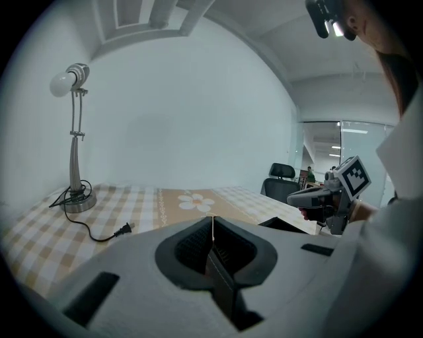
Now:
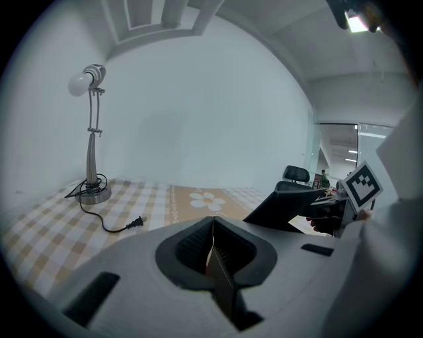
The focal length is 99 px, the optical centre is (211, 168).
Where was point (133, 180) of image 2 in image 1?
[118, 185]
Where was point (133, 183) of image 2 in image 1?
[119, 189]
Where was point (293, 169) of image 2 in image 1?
[278, 167]
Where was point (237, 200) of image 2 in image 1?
[226, 199]
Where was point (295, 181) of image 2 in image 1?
[281, 178]
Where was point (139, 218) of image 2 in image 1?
[127, 224]
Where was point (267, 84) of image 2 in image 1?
[252, 85]
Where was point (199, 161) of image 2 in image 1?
[186, 162]
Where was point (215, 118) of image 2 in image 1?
[201, 118]
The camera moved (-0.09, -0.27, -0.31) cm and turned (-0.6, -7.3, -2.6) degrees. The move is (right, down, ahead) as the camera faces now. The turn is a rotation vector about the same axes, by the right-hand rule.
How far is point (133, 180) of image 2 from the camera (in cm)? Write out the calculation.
Same point in image 1: (118, 185)
Lens distortion: too large to triangulate
Depth by eye ≈ 44.0 cm
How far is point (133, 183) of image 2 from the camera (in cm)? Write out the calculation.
Same point in image 1: (119, 189)
Lens distortion: too large to triangulate
Depth by eye ≈ 42.3 cm
